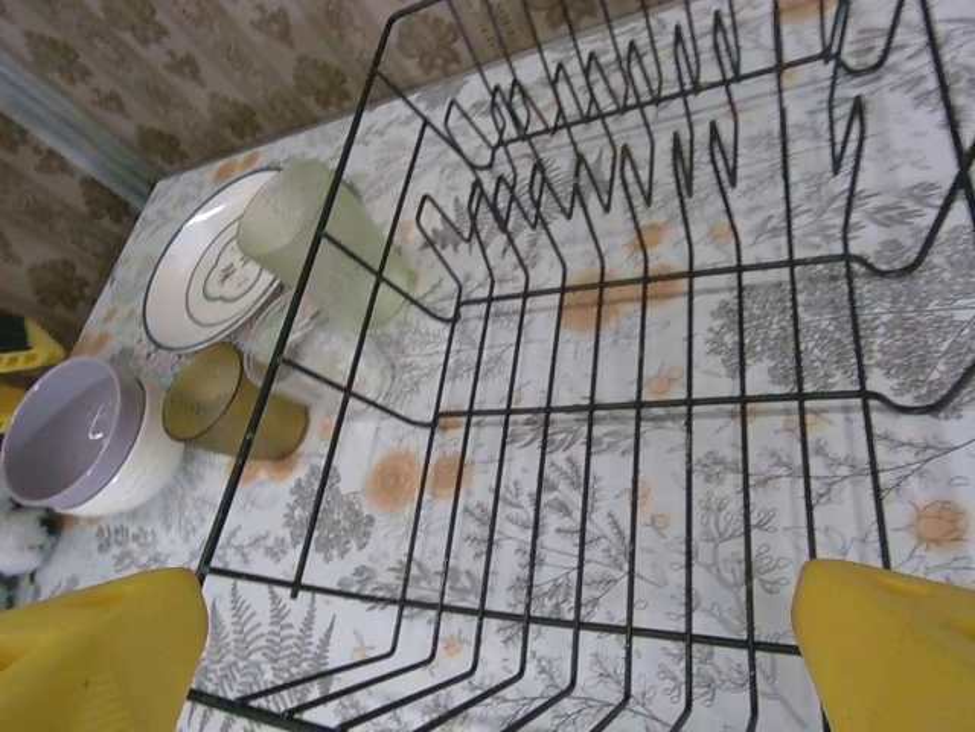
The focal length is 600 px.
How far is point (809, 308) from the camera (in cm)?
31.6
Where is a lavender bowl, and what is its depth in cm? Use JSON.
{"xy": [72, 433], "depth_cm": 48.2}
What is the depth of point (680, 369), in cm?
33.4
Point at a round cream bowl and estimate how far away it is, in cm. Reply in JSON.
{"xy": [150, 465], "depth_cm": 44.5}
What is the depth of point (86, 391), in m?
0.479
